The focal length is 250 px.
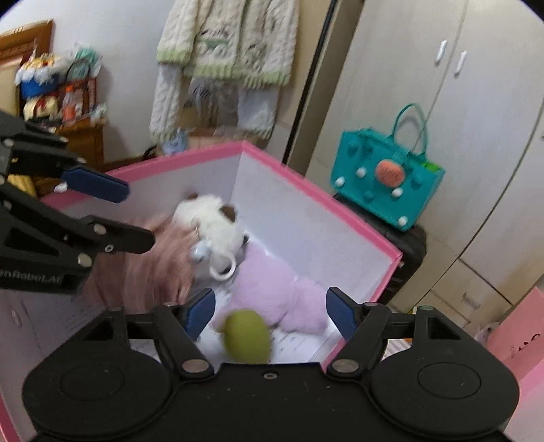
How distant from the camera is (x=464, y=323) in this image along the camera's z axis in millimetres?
769

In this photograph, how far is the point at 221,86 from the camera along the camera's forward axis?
1.194 metres

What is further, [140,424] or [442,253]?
[442,253]

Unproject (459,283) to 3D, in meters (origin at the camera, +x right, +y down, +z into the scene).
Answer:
(0.729, 0.183, 0.756)

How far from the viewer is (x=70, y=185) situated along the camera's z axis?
0.134 m

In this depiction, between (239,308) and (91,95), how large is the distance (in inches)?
51.25

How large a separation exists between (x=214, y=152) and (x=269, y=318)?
0.568ft

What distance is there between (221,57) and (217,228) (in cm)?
84.1

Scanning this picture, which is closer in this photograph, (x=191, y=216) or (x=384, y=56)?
(x=191, y=216)

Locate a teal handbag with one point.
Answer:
(386, 177)

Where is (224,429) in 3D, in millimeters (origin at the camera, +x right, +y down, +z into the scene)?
(-8, 35, 35)

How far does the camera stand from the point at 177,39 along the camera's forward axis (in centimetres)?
62.6

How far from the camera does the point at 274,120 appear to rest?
1.158 m

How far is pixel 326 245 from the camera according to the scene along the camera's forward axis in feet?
0.792

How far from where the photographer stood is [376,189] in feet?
2.239

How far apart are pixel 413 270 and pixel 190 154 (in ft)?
2.341

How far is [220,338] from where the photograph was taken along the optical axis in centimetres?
21.2

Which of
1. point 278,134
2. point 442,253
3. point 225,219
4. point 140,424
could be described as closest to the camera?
point 140,424
